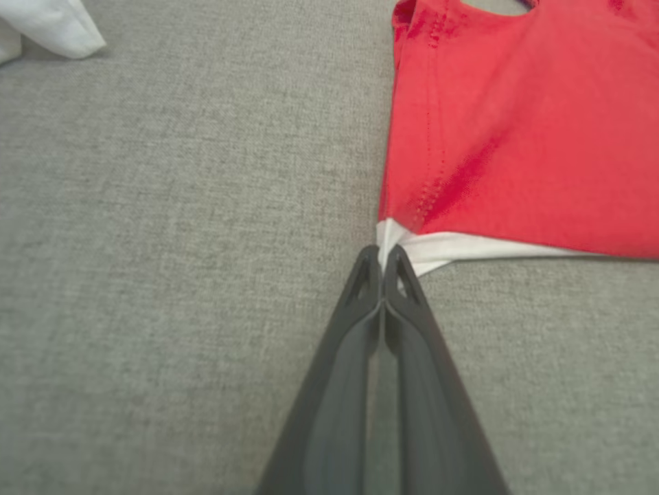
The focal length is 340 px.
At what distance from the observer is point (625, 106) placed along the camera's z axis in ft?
0.467

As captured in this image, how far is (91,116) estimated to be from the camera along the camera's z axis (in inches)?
4.83

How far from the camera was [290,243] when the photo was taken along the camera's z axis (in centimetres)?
10.2

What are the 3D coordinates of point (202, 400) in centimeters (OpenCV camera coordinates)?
(-3.0, 3.7, 8.4)

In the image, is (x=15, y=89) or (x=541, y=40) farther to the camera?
(x=541, y=40)

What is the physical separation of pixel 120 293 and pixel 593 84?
218 millimetres

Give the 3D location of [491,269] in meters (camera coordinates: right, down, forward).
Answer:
(0.051, 0.007, 0.101)

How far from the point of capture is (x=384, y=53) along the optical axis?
152mm

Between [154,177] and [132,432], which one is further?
[154,177]

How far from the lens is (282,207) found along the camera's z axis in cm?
10.8

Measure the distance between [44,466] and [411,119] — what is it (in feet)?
0.483

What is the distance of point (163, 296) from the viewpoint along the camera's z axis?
0.094m

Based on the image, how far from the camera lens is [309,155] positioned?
118mm

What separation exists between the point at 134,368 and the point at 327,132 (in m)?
0.094

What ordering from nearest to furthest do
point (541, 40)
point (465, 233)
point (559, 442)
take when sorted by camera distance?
point (559, 442), point (465, 233), point (541, 40)

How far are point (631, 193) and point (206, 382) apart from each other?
0.538 feet

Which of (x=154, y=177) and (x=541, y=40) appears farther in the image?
(x=541, y=40)

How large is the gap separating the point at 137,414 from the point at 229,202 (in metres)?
0.060

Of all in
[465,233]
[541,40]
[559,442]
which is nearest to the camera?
[559,442]

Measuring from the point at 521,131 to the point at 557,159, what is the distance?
1.9cm

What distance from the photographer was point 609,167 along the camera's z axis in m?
0.124

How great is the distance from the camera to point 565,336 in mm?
92

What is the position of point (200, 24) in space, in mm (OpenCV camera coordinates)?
(-59, -102, 154)
